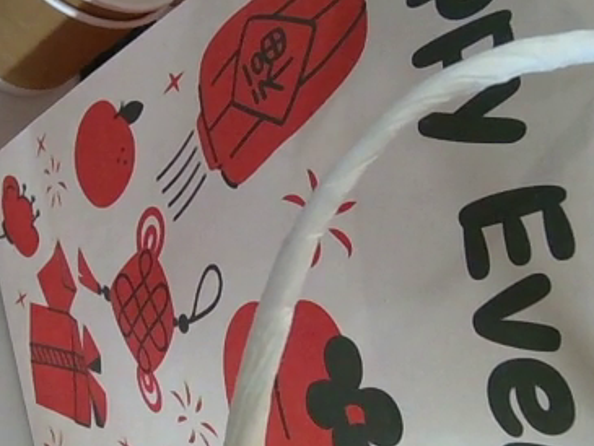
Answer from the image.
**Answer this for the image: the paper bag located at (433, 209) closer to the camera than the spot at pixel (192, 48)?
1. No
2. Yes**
2.

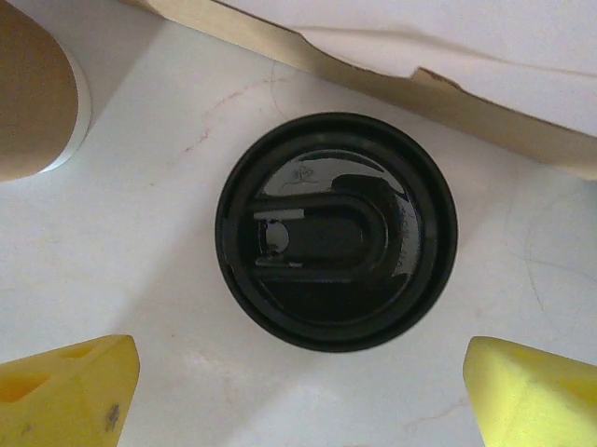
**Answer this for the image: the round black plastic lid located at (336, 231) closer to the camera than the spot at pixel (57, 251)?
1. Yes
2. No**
1.

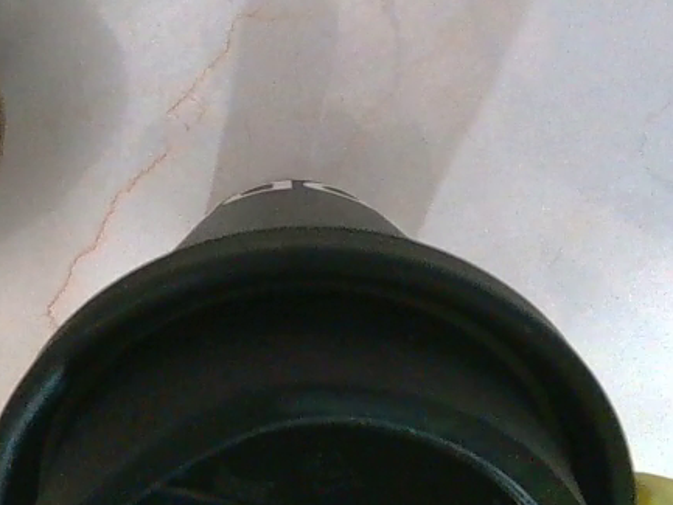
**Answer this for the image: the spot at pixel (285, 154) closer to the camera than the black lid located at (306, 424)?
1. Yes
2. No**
2.

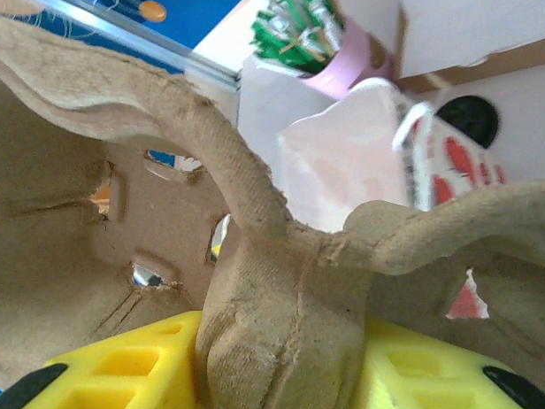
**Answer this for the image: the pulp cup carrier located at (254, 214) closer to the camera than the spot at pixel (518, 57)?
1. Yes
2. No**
1.

